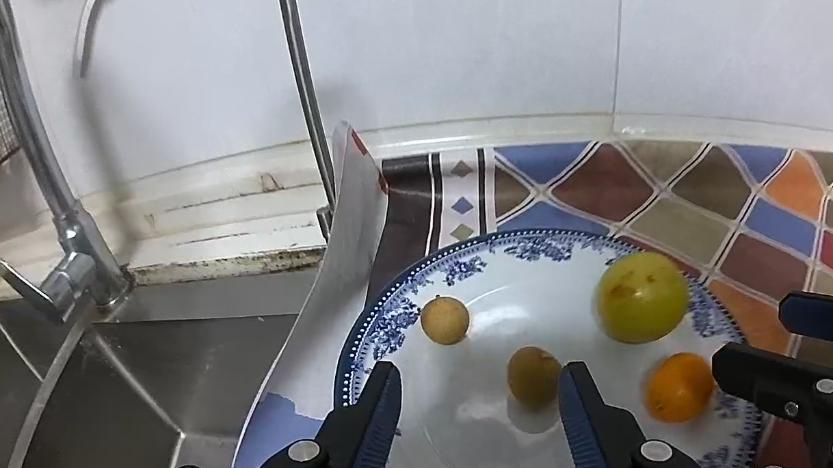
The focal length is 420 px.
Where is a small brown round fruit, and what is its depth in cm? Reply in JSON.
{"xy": [444, 320], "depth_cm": 21.8}
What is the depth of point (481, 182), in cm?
33.6
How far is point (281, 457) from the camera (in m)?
0.07
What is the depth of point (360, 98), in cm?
31.1
